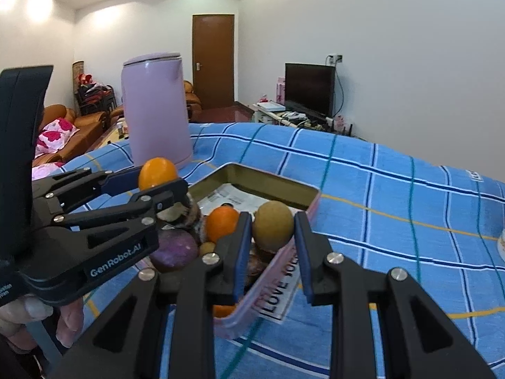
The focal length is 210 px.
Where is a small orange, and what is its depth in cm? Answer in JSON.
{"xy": [221, 222], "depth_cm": 21.5}
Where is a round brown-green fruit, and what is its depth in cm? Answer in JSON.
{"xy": [273, 231], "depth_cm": 10.9}
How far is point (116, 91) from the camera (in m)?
3.184
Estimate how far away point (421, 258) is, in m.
0.201
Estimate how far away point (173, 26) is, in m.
3.242
